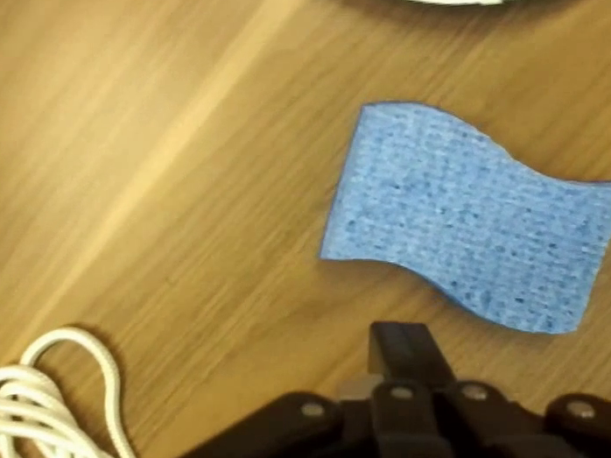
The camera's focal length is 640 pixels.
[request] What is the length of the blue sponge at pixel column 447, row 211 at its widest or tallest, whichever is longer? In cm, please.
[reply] 11.1 cm
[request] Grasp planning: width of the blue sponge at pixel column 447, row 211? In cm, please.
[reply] 6.2 cm
